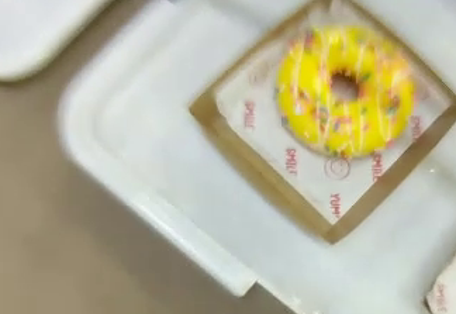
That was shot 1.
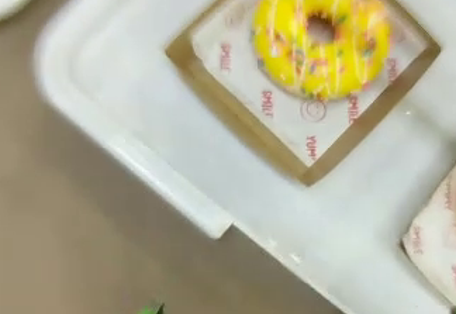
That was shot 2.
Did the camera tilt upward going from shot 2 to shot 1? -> Yes.
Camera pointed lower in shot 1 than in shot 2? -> No.
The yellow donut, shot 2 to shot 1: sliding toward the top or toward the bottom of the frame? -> Toward the bottom.
